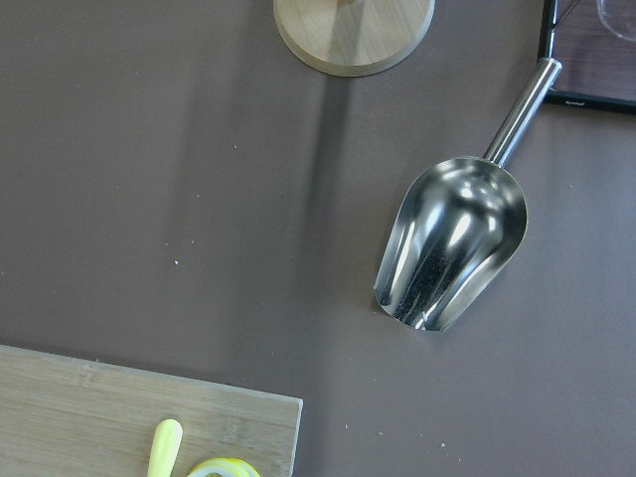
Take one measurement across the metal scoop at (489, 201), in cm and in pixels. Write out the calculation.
Physical size ≈ 8.3 cm
Endpoints: (445, 162), (524, 233)
Size in pixels = √((524 - 445)² + (233 - 162)²) = 106 px
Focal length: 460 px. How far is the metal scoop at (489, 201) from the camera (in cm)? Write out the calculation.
Distance = focal length · physical size / size in pixels = 460 · 8.3 / 106 = 36.0 cm
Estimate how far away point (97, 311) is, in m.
0.417
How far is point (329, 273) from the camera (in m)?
0.408
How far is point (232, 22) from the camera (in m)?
0.447
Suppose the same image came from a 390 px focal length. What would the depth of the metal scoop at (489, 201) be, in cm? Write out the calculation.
Distance = focal length · physical size / size in pixels = 390 · 8.3 / 106 = 30.5 cm
